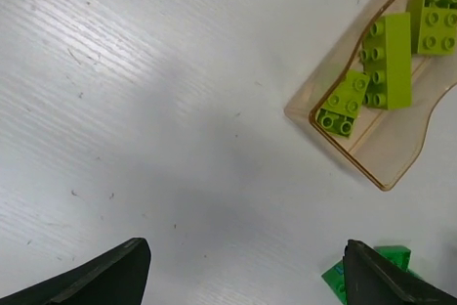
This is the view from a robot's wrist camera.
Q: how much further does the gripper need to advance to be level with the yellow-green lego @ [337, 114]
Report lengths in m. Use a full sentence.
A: Along the tool axis, the yellow-green lego @ [337, 114] sits beyond the tool tip by 0.153 metres.
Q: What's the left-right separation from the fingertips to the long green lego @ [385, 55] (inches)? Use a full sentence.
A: The side offset from the fingertips to the long green lego @ [385, 55] works out to 3.8 inches to the right.
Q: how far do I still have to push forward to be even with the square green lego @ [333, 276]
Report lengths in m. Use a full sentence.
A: Along the tool axis, the square green lego @ [333, 276] sits beyond the tool tip by 0.084 metres.
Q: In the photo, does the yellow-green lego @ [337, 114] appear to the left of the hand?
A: Nope
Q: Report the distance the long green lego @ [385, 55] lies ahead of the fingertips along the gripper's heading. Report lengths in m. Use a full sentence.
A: The approach depth from the fingertips to the long green lego @ [385, 55] is about 0.167 metres.
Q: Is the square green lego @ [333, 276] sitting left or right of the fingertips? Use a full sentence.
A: The lateral correction needed for the square green lego @ [333, 276] is to the right.
